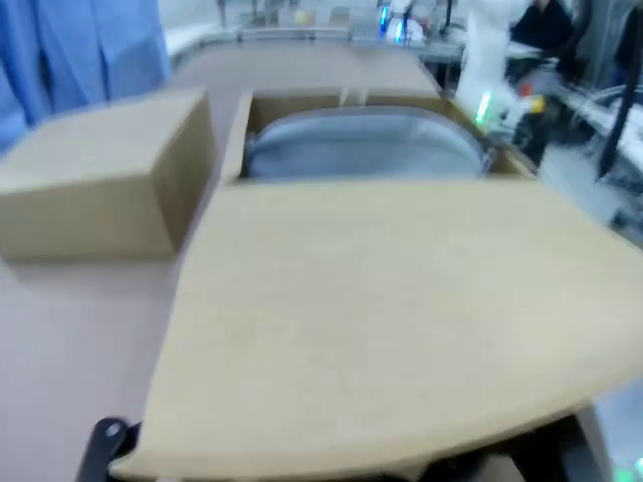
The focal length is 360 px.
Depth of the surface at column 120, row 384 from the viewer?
8.3 in
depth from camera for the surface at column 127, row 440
3.1 in
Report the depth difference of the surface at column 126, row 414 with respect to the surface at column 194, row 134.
-5.2 in
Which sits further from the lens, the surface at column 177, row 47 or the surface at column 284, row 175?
the surface at column 177, row 47
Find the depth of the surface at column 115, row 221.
10.5 in
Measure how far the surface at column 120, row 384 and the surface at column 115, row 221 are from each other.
5.2 in
